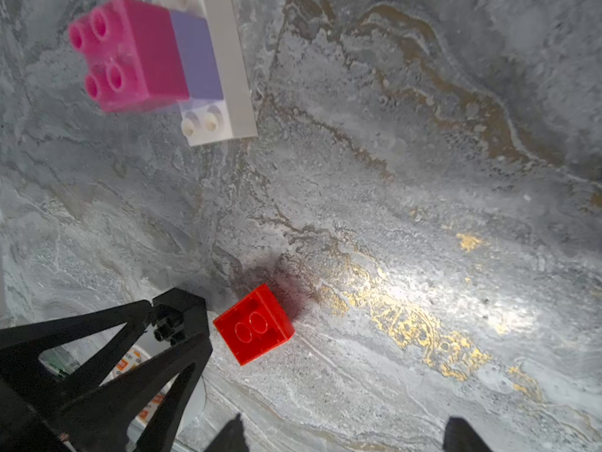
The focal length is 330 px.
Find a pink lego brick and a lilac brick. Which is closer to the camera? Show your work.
Pink lego brick: at (122, 37), depth ≈ 11.9 cm
Lilac brick: at (192, 33), depth ≈ 14.1 cm
Comparison: 11.9 < 14.1
Closer: pink lego brick
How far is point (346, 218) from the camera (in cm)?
16.8
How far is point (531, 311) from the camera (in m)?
0.143
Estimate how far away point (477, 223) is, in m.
0.141
